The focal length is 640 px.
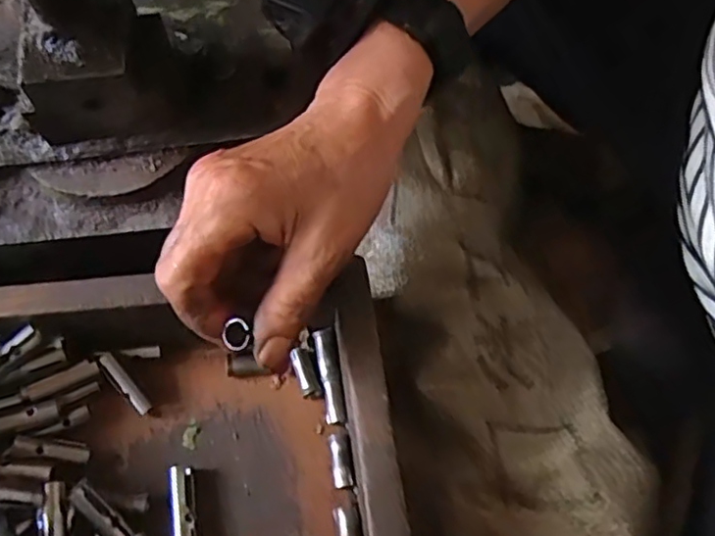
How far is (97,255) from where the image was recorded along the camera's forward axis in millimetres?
351

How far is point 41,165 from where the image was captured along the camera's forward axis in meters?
0.34

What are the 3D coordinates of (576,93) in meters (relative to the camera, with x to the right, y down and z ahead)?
(0.191, -0.155, 0.580)

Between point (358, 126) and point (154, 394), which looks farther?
point (154, 394)

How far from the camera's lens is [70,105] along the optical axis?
303 mm

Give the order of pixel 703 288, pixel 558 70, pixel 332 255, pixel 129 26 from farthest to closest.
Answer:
pixel 558 70 > pixel 703 288 > pixel 129 26 > pixel 332 255

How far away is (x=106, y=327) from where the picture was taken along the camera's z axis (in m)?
0.32

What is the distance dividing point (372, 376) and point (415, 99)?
12.5 centimetres

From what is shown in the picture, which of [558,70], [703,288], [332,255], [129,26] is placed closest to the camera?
[332,255]

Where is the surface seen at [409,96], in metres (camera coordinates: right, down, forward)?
(0.022, -0.075, 0.279)

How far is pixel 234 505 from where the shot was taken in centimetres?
32.0

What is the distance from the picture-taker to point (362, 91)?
0.910ft

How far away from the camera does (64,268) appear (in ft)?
1.15

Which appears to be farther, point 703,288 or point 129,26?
point 703,288

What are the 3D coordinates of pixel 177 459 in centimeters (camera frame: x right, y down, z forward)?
(-9.3, 9.7, 32.5)

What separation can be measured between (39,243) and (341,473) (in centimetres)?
20.5

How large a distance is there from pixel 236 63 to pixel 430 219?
14.2cm

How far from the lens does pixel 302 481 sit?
0.33 meters

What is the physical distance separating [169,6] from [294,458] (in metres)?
0.29

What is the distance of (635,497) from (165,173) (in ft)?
0.95

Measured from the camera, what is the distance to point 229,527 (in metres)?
0.32

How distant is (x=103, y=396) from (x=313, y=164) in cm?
17.7

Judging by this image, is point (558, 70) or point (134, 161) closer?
point (134, 161)
